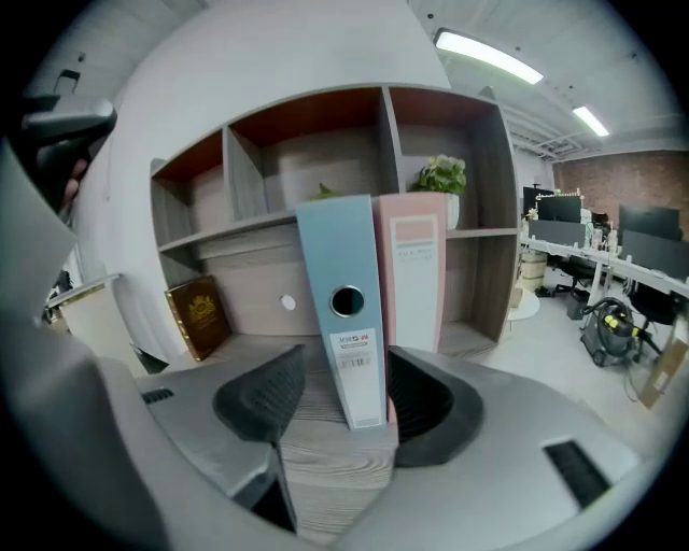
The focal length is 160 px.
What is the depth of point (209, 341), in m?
0.395
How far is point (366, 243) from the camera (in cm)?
12.4
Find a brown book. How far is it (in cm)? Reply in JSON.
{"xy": [198, 316], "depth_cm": 37.5}
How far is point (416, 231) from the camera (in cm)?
12.5
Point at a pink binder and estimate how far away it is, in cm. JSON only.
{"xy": [416, 280], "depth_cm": 13.8}
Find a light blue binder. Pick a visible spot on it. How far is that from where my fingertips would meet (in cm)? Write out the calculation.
Where the fingertips would meet: at (336, 346), depth ≈ 10.7 cm
Light blue binder: at (345, 312), depth ≈ 14.0 cm
Ahead = object depth - fingertip depth = 14.0 - 10.7 = 3.3 cm
Right of the fingertips ≈ 0.6 cm
Down from the fingertips ≈ -1.5 cm
Total distance = √(ahead² + right² + down²) = √(3.3² + 0.6² + (-1.5)²) = 3.7 cm
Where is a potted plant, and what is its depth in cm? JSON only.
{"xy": [443, 173], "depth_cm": 24.3}
